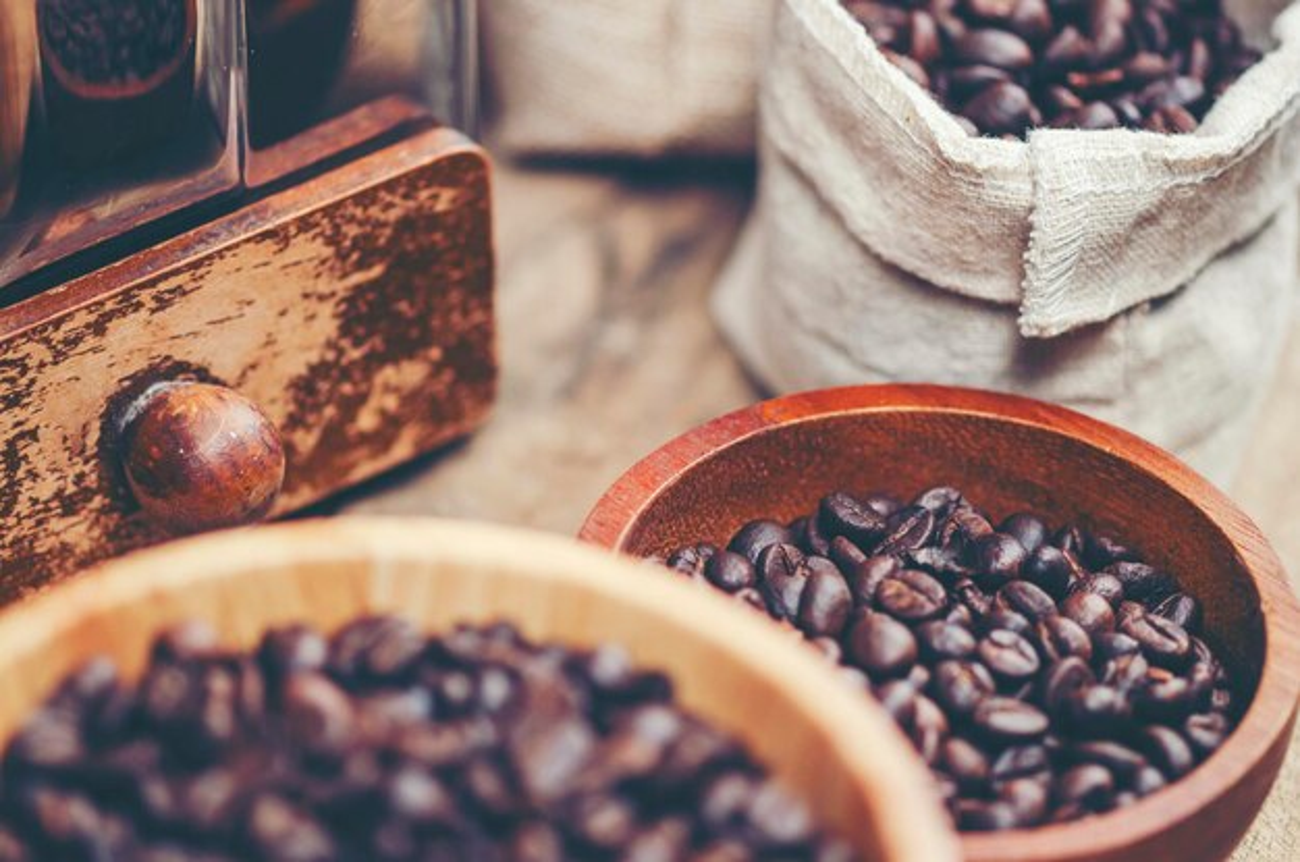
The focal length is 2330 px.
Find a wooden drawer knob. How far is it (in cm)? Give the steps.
Pixel: (200, 458)
Edge pixels: (125, 420), (277, 495)
Size in the image = sqrt((277 - 125)^2 + (495 - 420)^2) = 169 px
Real size ≈ 2.3 cm
Depth = focal length * real size / size in the image = 2330 * 2.3 / 169 = 31.7 cm
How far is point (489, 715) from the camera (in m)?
0.251
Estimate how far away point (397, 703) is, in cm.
24.9
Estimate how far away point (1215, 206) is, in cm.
34.0
